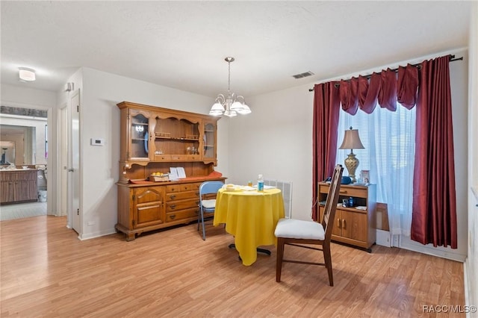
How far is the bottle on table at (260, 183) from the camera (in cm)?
290.8
